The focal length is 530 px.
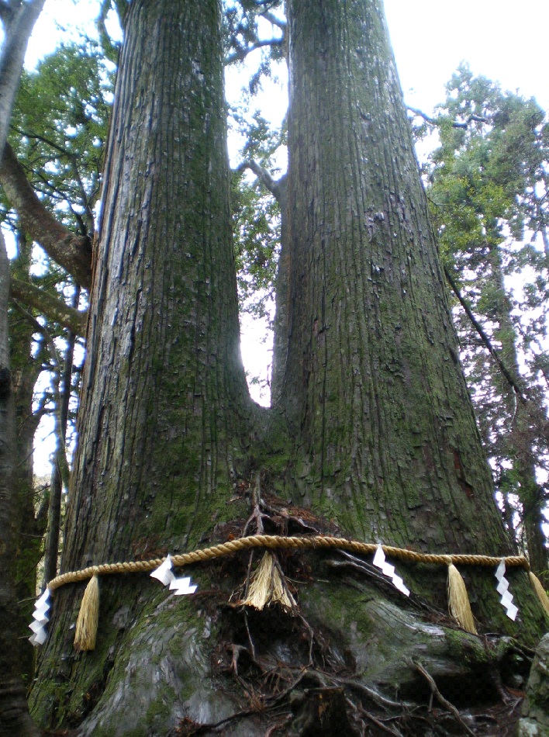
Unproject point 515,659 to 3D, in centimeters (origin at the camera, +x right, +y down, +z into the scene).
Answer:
(71, 86, 156)

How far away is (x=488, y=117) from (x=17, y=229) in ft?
33.0

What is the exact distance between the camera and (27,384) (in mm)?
7855

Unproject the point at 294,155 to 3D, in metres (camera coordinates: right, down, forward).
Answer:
(0.11, -1.23, 3.05)

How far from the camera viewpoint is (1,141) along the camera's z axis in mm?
1746

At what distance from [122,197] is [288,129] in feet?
4.04

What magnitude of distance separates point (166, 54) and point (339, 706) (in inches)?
121

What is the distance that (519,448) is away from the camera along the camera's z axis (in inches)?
282

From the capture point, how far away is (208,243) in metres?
2.53

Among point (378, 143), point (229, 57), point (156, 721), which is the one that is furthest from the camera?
point (229, 57)

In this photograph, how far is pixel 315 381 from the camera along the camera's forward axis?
2336 millimetres

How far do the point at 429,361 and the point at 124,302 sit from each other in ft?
4.43

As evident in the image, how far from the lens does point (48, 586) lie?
1.92 metres

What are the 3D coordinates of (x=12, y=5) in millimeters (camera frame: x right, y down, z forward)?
(-1197, -1656, 2406)

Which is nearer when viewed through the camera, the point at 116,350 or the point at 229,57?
the point at 116,350

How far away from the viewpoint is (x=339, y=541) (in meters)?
1.76

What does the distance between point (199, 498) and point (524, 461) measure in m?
6.61

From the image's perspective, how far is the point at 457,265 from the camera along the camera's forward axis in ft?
30.9

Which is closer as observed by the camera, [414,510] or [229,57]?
[414,510]

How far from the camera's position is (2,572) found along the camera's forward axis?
128cm

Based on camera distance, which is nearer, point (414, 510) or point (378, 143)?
point (414, 510)

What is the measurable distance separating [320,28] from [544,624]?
3306 millimetres

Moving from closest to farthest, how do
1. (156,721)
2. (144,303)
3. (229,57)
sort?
(156,721)
(144,303)
(229,57)
